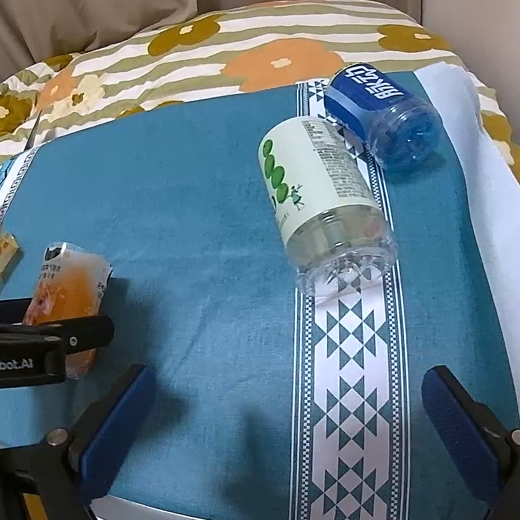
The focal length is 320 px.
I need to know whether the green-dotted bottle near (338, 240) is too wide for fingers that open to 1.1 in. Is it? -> yes
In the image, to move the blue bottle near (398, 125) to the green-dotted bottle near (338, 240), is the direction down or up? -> down
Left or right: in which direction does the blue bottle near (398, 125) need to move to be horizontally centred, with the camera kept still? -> left
